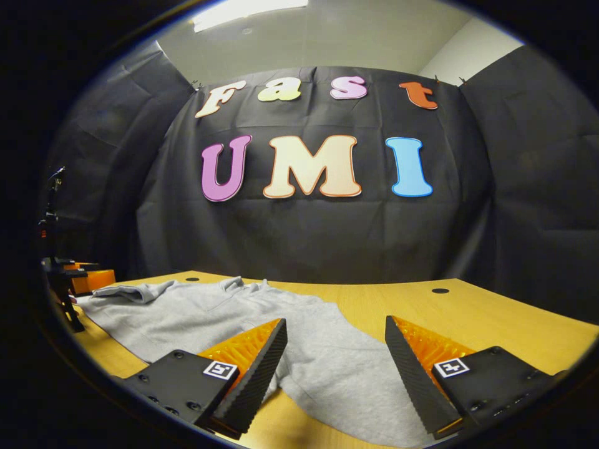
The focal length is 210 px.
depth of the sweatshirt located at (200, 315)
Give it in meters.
0.314 m

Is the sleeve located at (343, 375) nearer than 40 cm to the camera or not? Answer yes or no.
Yes

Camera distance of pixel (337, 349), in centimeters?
24.1 cm

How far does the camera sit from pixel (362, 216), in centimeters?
68.2 cm

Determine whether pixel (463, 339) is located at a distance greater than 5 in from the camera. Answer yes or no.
Yes

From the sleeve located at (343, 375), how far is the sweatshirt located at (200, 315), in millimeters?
281 mm

